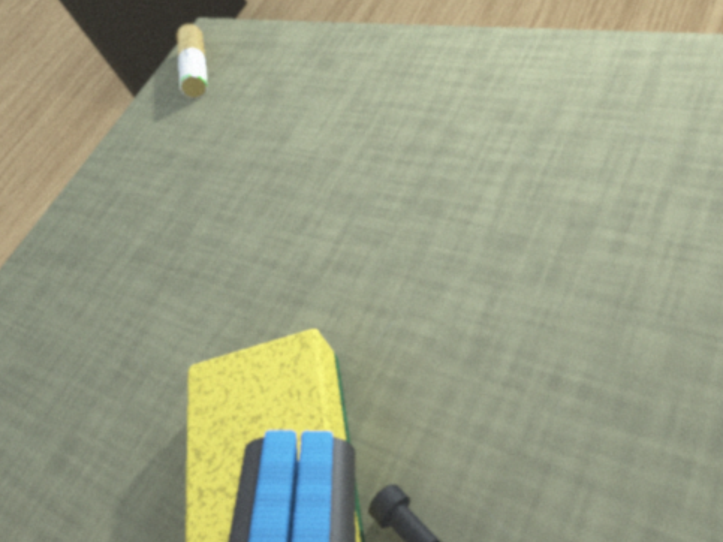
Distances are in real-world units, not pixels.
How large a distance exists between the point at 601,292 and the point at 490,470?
0.295 feet

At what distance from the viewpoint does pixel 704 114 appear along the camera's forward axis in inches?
11.62

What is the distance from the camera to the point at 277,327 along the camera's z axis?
0.989 ft

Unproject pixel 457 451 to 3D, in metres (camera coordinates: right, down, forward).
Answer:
(0.038, 0.072, 0.240)

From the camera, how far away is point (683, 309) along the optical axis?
24.6 cm

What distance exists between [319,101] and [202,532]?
26.6 centimetres

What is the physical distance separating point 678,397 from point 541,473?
0.059 meters

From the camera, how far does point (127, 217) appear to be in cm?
38.4

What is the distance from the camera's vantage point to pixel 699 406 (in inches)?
8.80

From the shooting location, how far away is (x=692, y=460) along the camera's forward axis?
0.703 ft

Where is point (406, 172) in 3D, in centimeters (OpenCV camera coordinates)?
(2.4, -5.3, 33.3)

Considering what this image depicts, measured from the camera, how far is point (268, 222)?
34.4cm

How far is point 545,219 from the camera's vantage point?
0.289 meters

